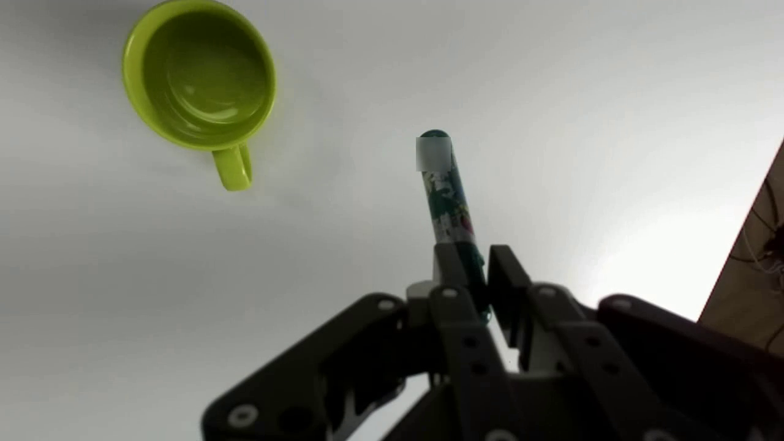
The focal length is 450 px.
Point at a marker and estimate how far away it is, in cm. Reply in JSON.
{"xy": [451, 208], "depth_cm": 18.8}
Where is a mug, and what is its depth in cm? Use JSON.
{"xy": [208, 80], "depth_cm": 34.5}
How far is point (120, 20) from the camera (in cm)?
32.6
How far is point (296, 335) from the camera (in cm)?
43.9
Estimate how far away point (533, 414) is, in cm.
8.6
